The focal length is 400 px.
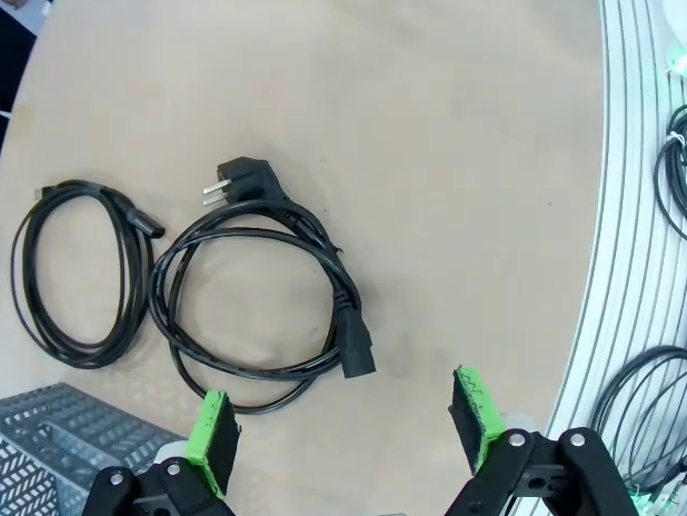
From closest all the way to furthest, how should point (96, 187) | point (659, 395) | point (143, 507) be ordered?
1. point (143, 507)
2. point (96, 187)
3. point (659, 395)

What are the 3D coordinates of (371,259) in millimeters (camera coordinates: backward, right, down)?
(-301, 21, 1)

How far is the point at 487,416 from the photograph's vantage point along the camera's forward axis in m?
0.10

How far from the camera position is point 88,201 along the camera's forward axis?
0.30 meters

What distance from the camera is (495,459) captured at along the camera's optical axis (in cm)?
8.4

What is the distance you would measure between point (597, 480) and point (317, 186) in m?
0.27

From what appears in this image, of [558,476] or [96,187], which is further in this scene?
[96,187]

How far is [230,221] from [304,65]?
0.14 metres

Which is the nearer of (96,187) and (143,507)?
(143,507)

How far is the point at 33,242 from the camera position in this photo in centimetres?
29.4

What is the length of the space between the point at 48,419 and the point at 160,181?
217 millimetres

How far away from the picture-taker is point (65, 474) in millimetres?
189

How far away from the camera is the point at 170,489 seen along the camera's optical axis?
80mm

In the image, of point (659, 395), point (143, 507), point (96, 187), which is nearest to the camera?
point (143, 507)

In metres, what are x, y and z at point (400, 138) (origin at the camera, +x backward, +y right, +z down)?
(-0.301, 0.045, -0.093)

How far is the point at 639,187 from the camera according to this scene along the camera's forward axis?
44.4 cm

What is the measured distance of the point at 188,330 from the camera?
299mm

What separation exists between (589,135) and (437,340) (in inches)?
9.03

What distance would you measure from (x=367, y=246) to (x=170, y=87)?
21.3cm

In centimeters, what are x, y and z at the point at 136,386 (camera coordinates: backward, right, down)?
(-29.8, -17.5, 10.8)

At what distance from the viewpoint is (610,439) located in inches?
17.11

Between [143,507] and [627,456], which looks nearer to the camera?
[143,507]

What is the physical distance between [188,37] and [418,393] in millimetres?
358
